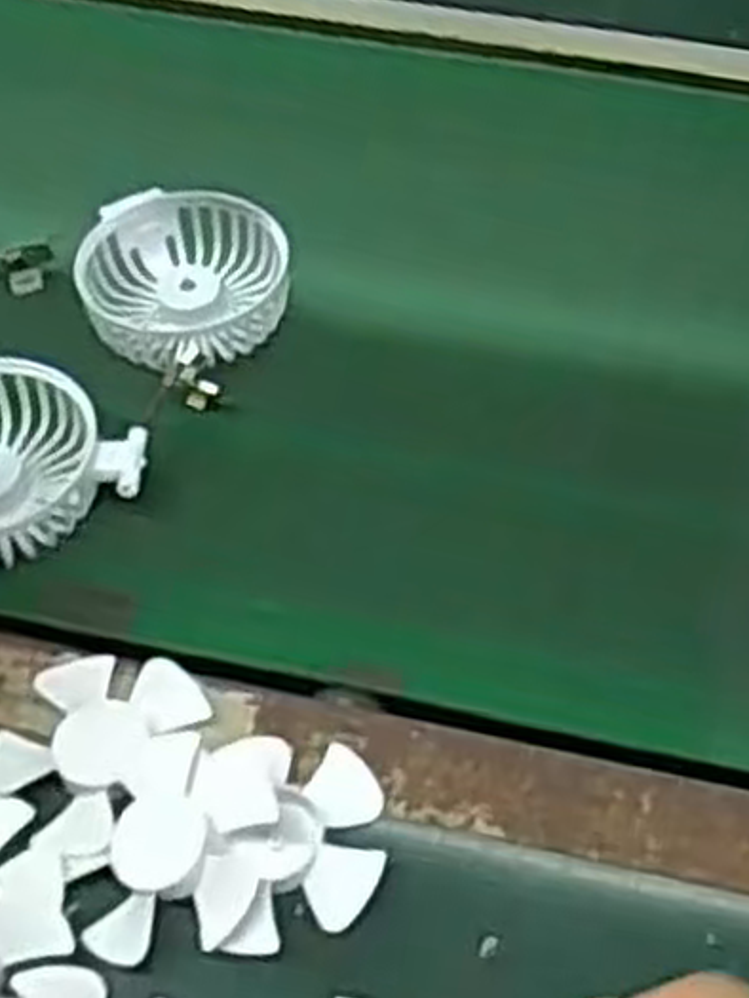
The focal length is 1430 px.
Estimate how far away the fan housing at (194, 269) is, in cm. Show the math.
Opposite edges: (73, 280), (291, 281)
Physical span ≈ 9.9 cm
Span in the image = √((291 − 73)² + (281 − 280)²) = 218 px
Depth = focal length × physical span ÷ span in the image = 1430 × 9.9 ÷ 218 = 64.9 cm
